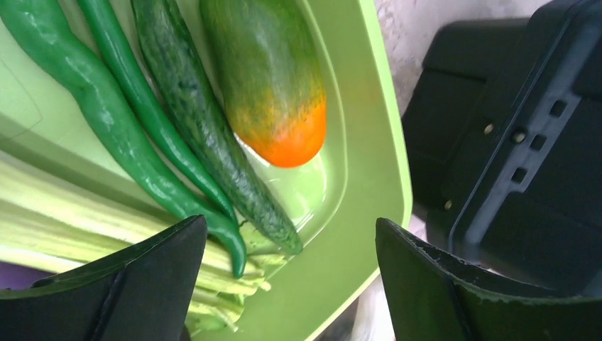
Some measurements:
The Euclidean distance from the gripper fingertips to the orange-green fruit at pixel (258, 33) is 97 mm.
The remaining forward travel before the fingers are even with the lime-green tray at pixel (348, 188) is 94 mm.
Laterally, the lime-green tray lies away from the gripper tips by 46 mm right.
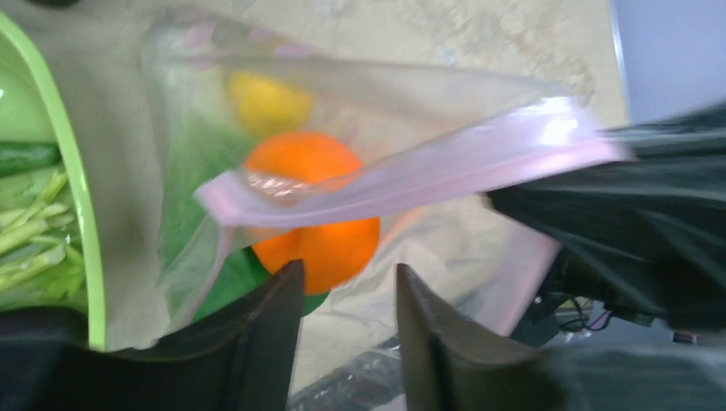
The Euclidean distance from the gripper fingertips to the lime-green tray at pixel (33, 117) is 278 mm.
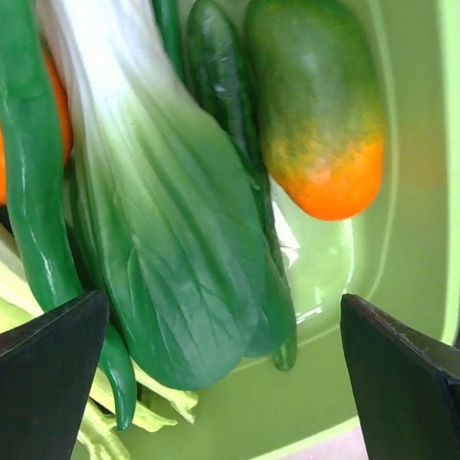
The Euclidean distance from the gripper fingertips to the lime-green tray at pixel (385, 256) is 158 mm.
